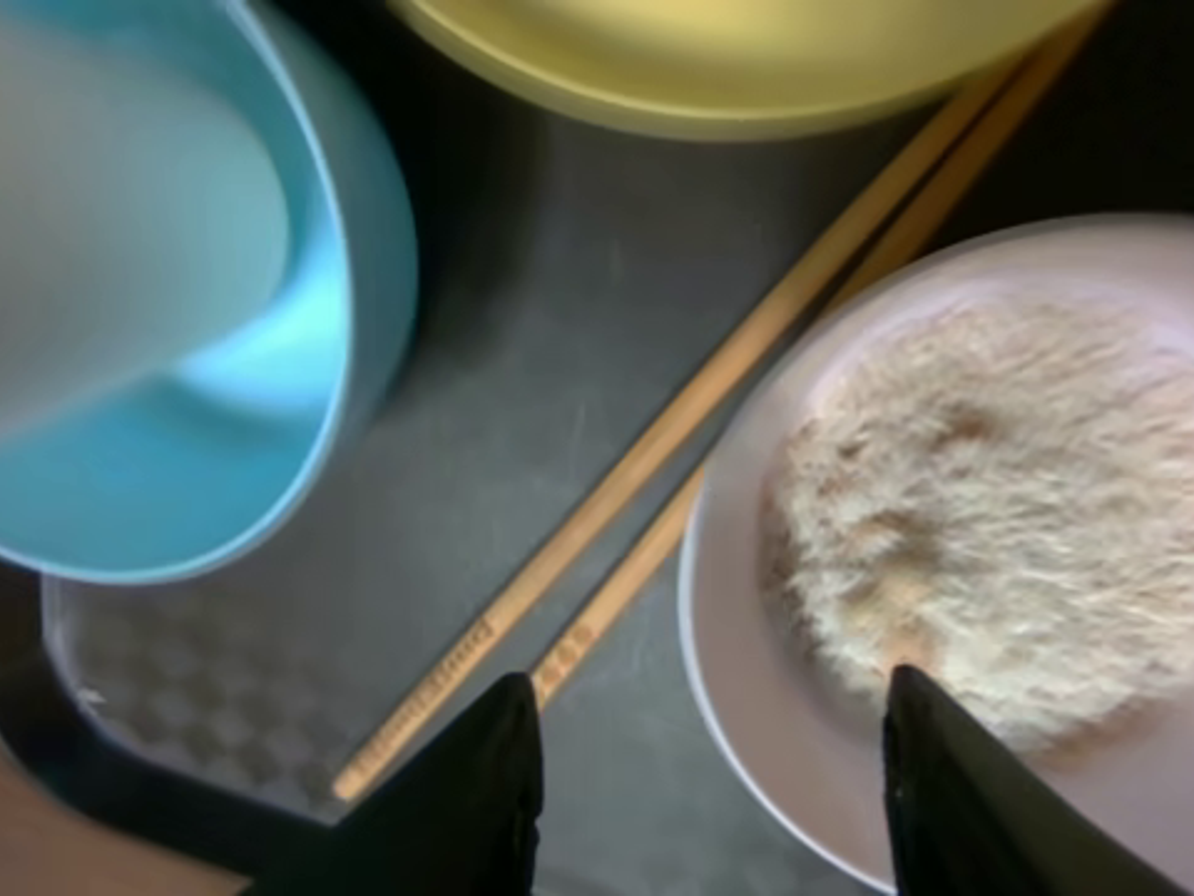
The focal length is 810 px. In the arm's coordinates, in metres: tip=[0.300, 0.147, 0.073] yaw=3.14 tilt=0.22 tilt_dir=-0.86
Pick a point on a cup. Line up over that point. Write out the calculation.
Cup: at (98, 215)
Where the gripper would land: (753, 515)
Offset right in the picture ≈ -0.091 m
Offset up in the picture ≈ 0.060 m
Picture right, in the arm's axes = (cos(yaw), sin(yaw)) = (cos(3.14), sin(3.14)) = (-1.000, 0.002)
Picture up, in the arm's axes = (-sin(yaw), cos(yaw)) = (-0.002, -1.000)
Move = offset right × picture right + offset up × picture up = -0.091 × (-1.000, 0.002) + 0.060 × (-0.002, -1.000) = (0.091, -0.060) m
Goal = tip + move = (0.300, 0.147) + (0.091, -0.060) = (0.391, 0.087) m
Length of the move = √(0.091² + (-0.060)²) = 0.109 m
Lined up before moving (within 0.02 m)? 0.109 ≥ 0.02, so no
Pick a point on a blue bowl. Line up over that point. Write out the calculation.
Blue bowl: at (138, 494)
Where the gripper would land: (753, 515)
Offset right in the picture ≈ -0.126 m
Offset up in the picture ≈ 0.006 m
Picture right, in the arm's axes = (cos(yaw), sin(yaw)) = (cos(3.14), sin(3.14)) = (-1.000, 0.002)
Picture up, in the arm's axes = (-sin(yaw), cos(yaw)) = (-0.002, -1.000)
Move = offset right × picture right + offset up × picture up = -0.126 × (-1.000, 0.002) + 0.006 × (-0.002, -1.000) = (0.126, -0.006) m
Goal = tip + move = (0.300, 0.147) + (0.126, -0.006) = (0.426, 0.141) m
Length of the move = √(0.126² + (-0.006)²) = 0.126 m
Lined up before moving (within 0.02 m)? 0.126 ≥ 0.02, so no
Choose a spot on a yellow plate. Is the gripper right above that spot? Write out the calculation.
Yellow plate: at (707, 70)
Where the gripper would land: (753, 515)
Offset right in the picture ≈ -0.009 m
Offset up in the picture ≈ 0.086 m
Picture right, in the arm's axes = (cos(yaw), sin(yaw)) = (cos(3.14), sin(3.14)) = (-1.000, 0.002)
Picture up, in the arm's axes = (-sin(yaw), cos(yaw)) = (-0.002, -1.000)
Move = offset right × picture right + offset up × picture up = -0.009 × (-1.000, 0.002) + 0.086 × (-0.002, -1.000) = (0.009, -0.086) m
Goal = tip + move = (0.300, 0.147) + (0.009, -0.086) = (0.309, 0.061) m
Length of the move = √(0.009² + (-0.086)²) = 0.086 m
Lined up (within 0.02 m)? 0.086 ≥ 0.02, so no
